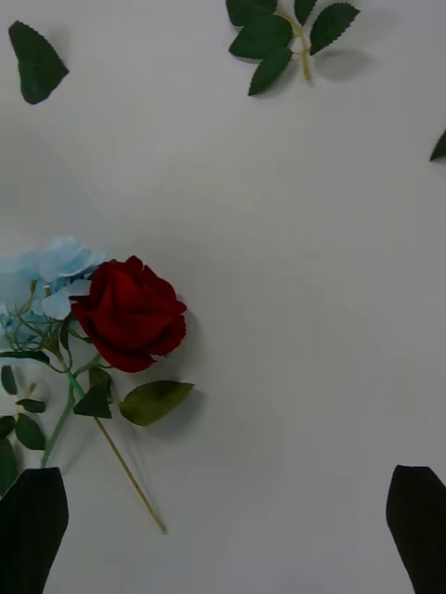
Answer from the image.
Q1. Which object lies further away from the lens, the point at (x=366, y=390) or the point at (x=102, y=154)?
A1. The point at (x=102, y=154)

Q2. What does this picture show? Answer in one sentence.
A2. A red rose and a light blue flower lie with green leaves on a plain pale surface, with dark gripper fingers at the lower corners.

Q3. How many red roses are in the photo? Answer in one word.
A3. One

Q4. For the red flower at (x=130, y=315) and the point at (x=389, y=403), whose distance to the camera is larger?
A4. The red flower at (x=130, y=315)

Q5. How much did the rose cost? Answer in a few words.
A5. Can't tell from the photo.

